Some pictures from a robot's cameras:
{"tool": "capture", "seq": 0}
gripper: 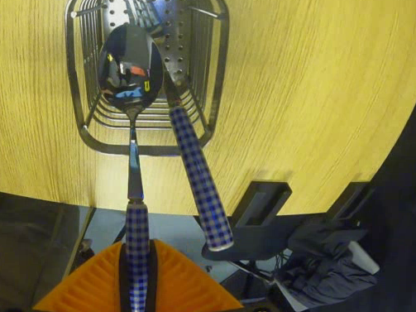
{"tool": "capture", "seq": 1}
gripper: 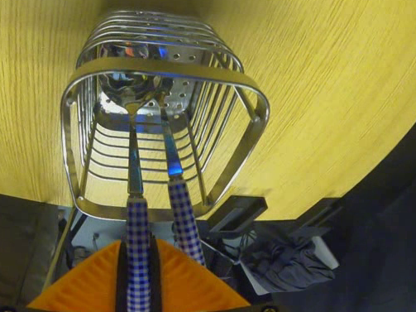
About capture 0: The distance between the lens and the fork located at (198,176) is 5.2 in.
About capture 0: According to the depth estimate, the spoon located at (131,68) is 5.2 in from the camera.
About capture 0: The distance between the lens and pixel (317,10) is 8.1 in.
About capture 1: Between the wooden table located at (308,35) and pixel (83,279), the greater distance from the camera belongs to the wooden table located at (308,35).
